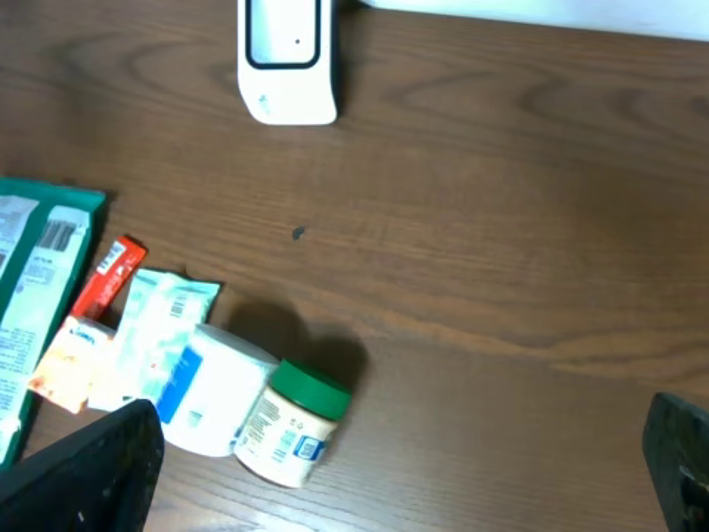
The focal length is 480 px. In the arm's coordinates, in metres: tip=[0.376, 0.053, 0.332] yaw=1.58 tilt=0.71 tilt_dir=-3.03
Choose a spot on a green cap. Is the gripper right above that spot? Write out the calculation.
Green cap: at (307, 389)
Spot straight below the gripper: (429, 411)
Offset right in the image ≈ -0.092 m
Offset up in the image ≈ 0.017 m
Image right, in the arm's axes = (cos(yaw), sin(yaw)) = (cos(1.58), sin(1.58)) = (-0.009, 1.000)
Image up, in the arm's axes = (-sin(yaw), cos(yaw)) = (-1.000, -0.009)
Move = offset right × image right + offset up × image up = -0.092 × (-0.009, 1.000) + 0.017 × (-1.000, -0.009) = (-0.016, -0.092) m
Goal = tip + move = (0.376, 0.053) + (-0.016, -0.092) = (0.360, -0.039) m
Length of the move = √((-0.016)² + (-0.092)²) = 0.093 m
Lined up (within 0.02 m)? 0.093 ≥ 0.02, so no
